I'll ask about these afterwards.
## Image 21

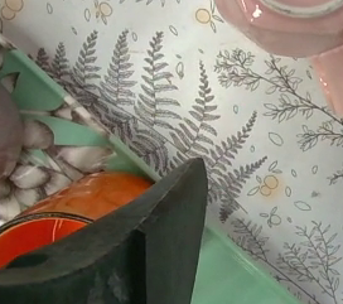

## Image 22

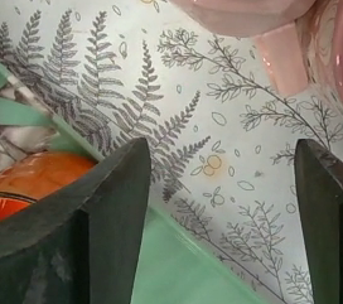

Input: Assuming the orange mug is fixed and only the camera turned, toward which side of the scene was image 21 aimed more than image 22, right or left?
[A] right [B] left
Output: B
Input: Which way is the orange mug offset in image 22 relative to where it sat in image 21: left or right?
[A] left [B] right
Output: A
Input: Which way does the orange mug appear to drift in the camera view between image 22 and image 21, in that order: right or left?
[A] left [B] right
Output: B
